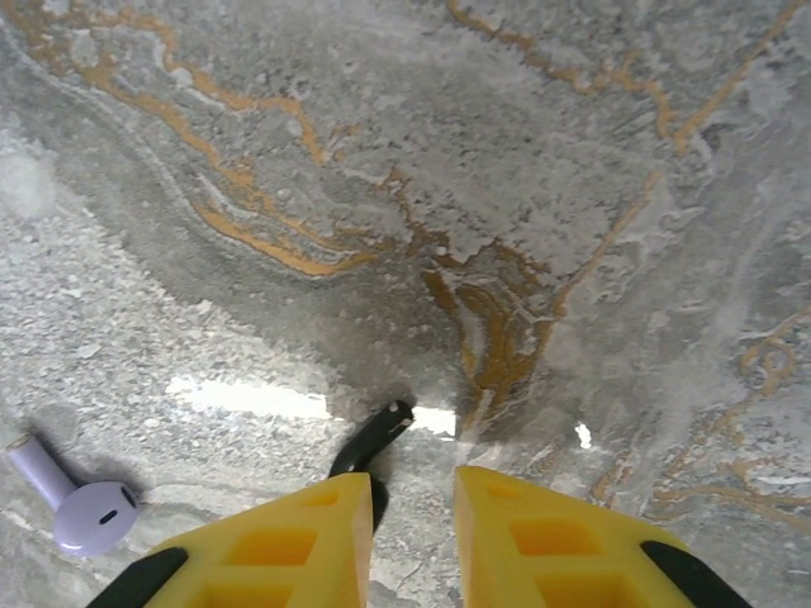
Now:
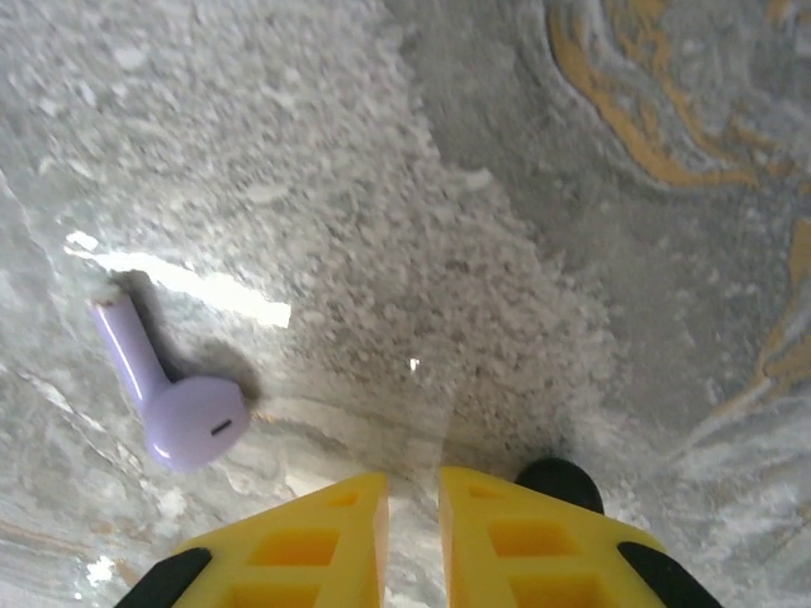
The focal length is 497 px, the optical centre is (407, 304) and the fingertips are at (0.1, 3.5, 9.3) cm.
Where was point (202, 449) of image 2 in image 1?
[106, 534]
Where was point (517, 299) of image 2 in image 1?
[271, 377]
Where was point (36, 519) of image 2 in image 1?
out of view
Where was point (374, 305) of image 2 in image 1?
[184, 405]
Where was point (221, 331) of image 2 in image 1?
[100, 447]
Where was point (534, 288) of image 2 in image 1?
[277, 367]
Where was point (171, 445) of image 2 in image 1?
[80, 534]
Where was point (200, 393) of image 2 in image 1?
[95, 493]
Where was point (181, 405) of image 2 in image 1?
[77, 505]
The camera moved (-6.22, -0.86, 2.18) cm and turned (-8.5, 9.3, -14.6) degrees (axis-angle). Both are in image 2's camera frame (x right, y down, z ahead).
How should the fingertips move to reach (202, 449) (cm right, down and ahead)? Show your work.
Match in image 1: (106, 534)
Lens distortion: small
Corrected for the turn = (106, 534) rotated by (8.5, -9.3, 14.6) degrees = (-44, 375)
Disparity in x = -44 - 202 = -246 px
Pixels from centre = -44 - 407 = -451 px
Depth = (focal length * move right - pixels from centre * move ahead) / disparity = (497 * (-6.22) - (-451) * 2.18) / (-246) = (-3091.34 - (-983.18)) / (-246) = -2108.16 / (-246) = 8.6 cm
Right of the camera = (x - centre x) * depth / focal length = (202 - 407) * 8.6 / 497 = -3.5 cm
Down from the camera = (y - centre y) * depth / focal length = (449 - 304) * 8.6 / 497 = 2.5 cm
From the fingertips = (right, down, depth) - fingertips = (-3.5, 2.5, 8.6) - (0.1, 3.5, 9.3) = (-3.6, -1.0, -0.7) cm
Would closing now pinch that exact spot? maybe
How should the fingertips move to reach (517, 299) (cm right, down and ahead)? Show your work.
Match in image 1: (271, 377)
Lens distortion: small
Corrected for the turn = (271, 377) rotated by (8.5, -9.3, 14.6) degrees = (176, 256)
Disparity in x = 176 - 517 = -341 px
Pixels from centre = 176 - 407 = -231 px
Depth = (focal length * move right - pixels from centre * move ahead) / disparity = (497 * (-6.22) - (-231) * 2.18) / (-341) = (-3091.34 - (-503.58)) / (-341) = -2587.76 / (-341) = 7.6 cm
Right of the camera = (x - centre x) * depth / focal length = (517 - 407) * 7.6 / 497 = 1.7 cm
Down from the camera = (y - centre y) * depth / focal length = (299 - 304) * 7.6 / 497 = -0.1 cm
From the fingertips = (right, down, depth) - fingertips = (1.7, -0.1, 7.6) - (0.1, 3.5, 9.3) = (1.6, -3.6, -1.7) cm
Would closing now pinch that exact spot? no
